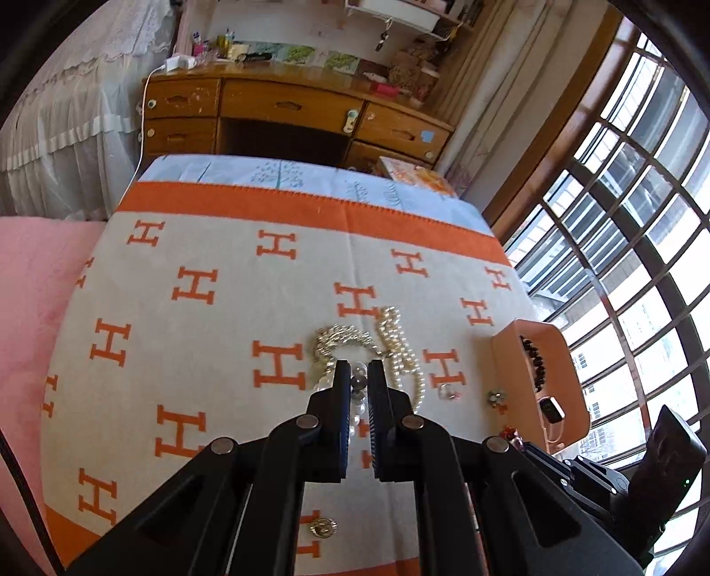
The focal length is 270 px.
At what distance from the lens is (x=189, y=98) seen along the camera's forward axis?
0.619 metres

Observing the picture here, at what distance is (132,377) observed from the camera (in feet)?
0.571

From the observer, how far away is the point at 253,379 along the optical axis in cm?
21.5

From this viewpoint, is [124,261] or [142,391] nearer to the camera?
[142,391]

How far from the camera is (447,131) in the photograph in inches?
32.30

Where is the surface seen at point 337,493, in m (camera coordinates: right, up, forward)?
(-0.013, -0.155, 0.180)

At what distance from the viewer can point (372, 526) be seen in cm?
16.8

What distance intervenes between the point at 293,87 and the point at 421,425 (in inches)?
38.45

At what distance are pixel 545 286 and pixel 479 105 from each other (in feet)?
3.962

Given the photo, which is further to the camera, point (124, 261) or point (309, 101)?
point (309, 101)

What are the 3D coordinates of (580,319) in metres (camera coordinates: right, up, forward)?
(1.663, -0.139, 1.487)

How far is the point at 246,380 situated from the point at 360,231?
0.808ft

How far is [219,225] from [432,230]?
0.321m

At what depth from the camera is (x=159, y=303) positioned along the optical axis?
0.221 metres

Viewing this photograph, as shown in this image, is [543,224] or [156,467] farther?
[543,224]

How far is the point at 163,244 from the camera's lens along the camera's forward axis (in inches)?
10.19

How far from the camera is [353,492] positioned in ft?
0.602

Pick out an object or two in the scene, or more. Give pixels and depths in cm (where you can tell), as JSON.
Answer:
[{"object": "pink box", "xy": [510, 355], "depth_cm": 28.6}, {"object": "gold brooch", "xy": [323, 527], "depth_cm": 15.9}, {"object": "pearl bracelet", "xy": [357, 401]}, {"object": "blanket", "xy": [213, 381], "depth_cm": 20.2}, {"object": "pearl necklace", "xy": [401, 350]}]
